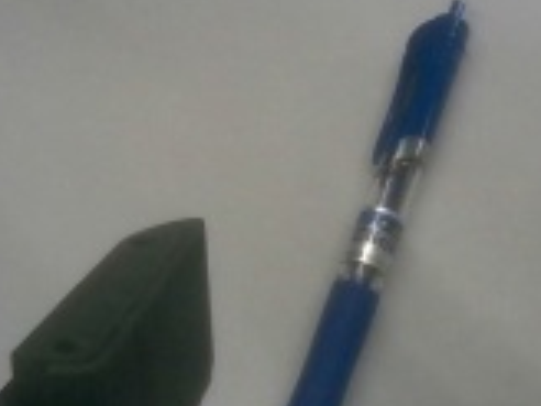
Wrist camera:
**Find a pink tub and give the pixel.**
No pink tub in this image

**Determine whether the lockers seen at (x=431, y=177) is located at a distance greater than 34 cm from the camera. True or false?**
No lockers in view

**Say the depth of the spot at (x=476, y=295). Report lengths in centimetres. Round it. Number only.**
17

